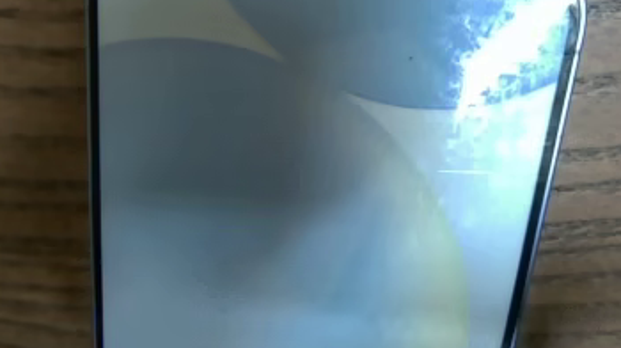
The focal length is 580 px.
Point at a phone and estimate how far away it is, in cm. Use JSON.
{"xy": [332, 75], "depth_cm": 8.9}
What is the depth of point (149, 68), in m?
0.091
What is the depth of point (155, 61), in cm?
9.0
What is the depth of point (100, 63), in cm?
9.2
